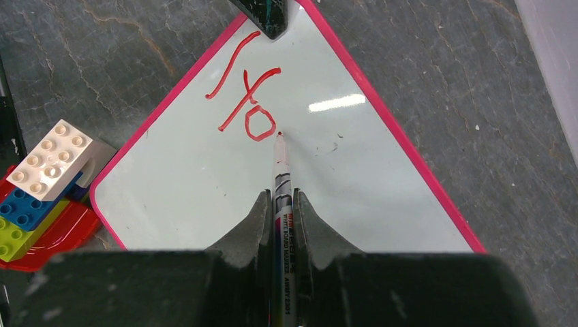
[INFO] the point at <219, 206> range from camera (centimeters): 23
[INFO] sensor-to-point at <434, 133> distance (centimeters): 41
[INFO] the point at <61, 37>/the point at <253, 161> farther from lens: point at <61, 37>
[INFO] camera range to the point at <527, 225> (centimeters): 42
[INFO] the point at <367, 180> depth from viewpoint (centimeters): 18
[INFO] the point at <470, 33> depth from viewpoint (centimeters): 44
[INFO] the point at <253, 161> to the point at <434, 133> straight line (centimeters): 31
